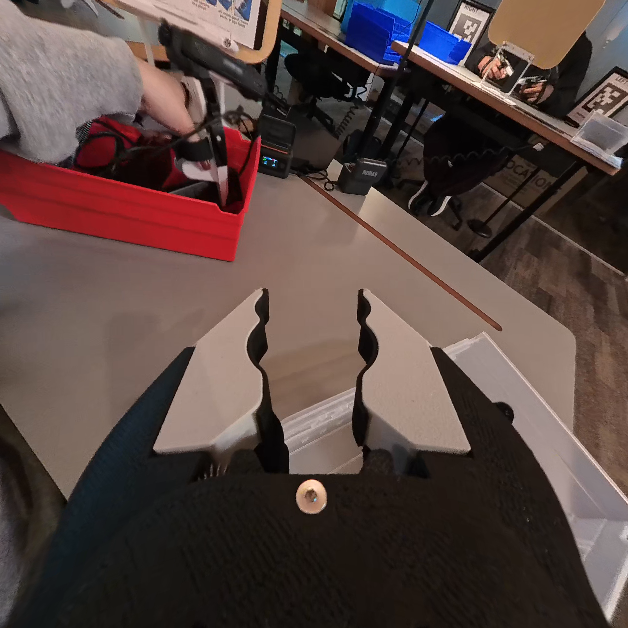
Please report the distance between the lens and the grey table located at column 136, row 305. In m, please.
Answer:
0.321
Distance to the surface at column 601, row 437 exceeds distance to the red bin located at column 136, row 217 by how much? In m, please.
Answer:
1.084
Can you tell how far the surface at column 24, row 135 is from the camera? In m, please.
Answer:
0.230
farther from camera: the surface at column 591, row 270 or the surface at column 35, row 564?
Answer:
surface at column 591, row 270
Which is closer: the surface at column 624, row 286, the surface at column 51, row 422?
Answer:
surface at column 51, row 422
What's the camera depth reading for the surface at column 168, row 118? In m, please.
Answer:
0.307
